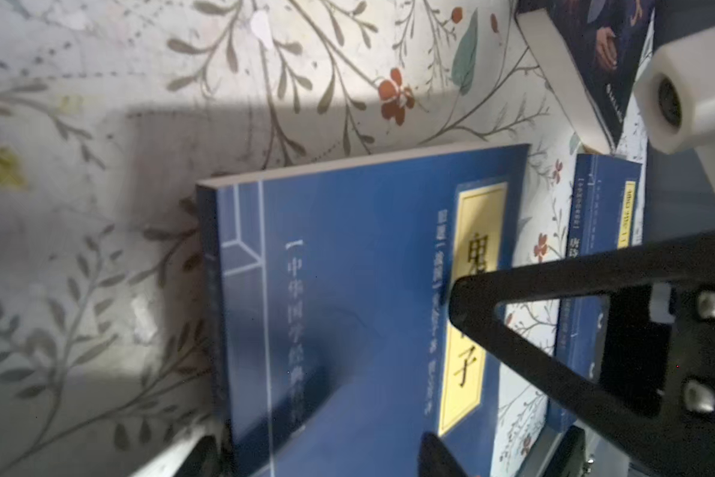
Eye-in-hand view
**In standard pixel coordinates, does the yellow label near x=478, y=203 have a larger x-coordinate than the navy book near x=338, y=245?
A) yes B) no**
A) yes

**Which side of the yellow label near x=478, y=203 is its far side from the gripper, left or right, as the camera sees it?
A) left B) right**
B) right

